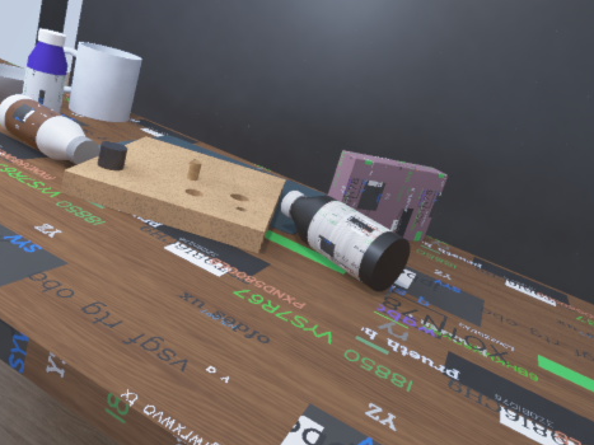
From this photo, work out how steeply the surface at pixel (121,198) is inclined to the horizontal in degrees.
90°

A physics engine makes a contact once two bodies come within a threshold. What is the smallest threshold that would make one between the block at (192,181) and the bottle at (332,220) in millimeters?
6mm

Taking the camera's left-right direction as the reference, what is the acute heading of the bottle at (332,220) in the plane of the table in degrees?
46°

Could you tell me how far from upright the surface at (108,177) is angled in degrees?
88°

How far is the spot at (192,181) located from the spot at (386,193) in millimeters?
225mm

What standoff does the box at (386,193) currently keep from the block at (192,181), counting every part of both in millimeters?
54mm

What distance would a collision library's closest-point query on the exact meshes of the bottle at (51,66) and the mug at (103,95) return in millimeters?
82mm

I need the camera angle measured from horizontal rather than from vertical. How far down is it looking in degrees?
19°

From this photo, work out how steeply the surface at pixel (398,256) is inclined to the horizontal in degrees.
90°

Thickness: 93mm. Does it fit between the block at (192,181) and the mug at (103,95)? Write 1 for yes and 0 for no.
1

